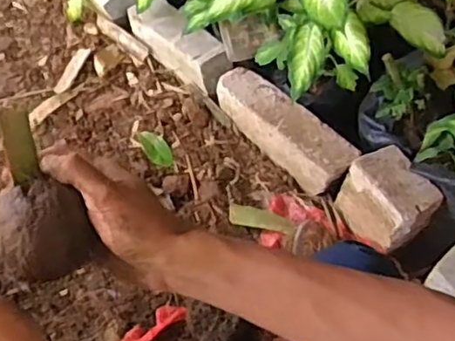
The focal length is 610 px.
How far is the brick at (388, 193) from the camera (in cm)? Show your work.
Endpoints: (349, 166), (418, 234)
True size: about 16.5 cm
Apparent size = sqrt((418 - 349)^2 + (234 - 166)^2) = 97 px
Depth = focal length * true size / apparent size = 610 * 16.5 / 97 = 103.8 cm
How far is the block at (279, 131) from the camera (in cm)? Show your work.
Endpoints: (219, 78), (342, 177)
True size: about 29.7 cm
Apparent size = sqrt((342 - 219)^2 + (177 - 78)^2) = 158 px
Depth = focal length * true size / apparent size = 610 * 29.7 / 158 = 114.7 cm
